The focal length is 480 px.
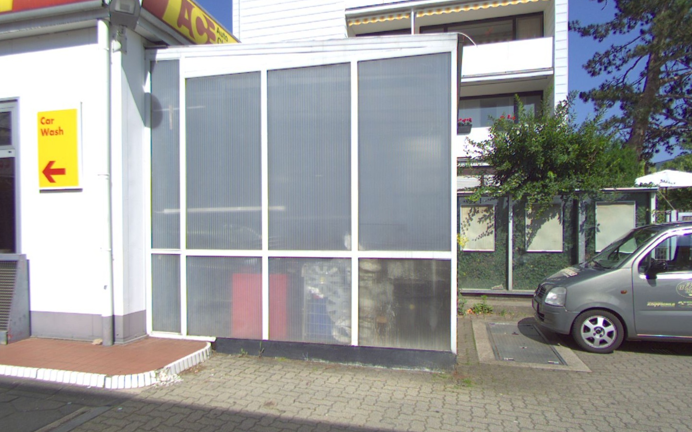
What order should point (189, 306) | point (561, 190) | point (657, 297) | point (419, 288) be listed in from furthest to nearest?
1. point (561, 190)
2. point (657, 297)
3. point (189, 306)
4. point (419, 288)

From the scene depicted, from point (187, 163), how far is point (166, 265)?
1213 millimetres

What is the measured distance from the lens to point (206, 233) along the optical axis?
18.2 ft

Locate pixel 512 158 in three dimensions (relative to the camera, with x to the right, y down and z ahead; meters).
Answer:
(2.98, -1.00, 8.96)

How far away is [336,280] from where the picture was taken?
5.29 meters

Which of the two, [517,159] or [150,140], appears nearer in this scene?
[150,140]

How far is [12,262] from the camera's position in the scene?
5394 mm

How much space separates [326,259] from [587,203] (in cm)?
571

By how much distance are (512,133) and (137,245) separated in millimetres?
6676

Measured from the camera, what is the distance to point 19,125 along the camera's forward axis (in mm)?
5580

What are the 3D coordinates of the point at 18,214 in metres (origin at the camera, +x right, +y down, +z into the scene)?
(-4.03, -0.02, 5.60)

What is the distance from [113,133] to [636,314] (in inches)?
258

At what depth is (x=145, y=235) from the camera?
571 centimetres

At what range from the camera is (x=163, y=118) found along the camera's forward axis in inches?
228

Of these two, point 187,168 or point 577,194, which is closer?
point 187,168

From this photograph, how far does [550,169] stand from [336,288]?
18.0 ft

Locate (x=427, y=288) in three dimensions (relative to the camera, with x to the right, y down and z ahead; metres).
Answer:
(0.86, 0.74, 5.13)

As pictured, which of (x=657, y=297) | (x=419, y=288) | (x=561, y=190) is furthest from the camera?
(x=561, y=190)

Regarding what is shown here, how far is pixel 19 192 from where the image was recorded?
18.3 feet

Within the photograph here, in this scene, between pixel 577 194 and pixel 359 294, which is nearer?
pixel 359 294

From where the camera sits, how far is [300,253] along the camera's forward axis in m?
5.32

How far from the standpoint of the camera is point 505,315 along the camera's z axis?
845cm

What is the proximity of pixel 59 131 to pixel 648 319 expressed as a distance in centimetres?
741
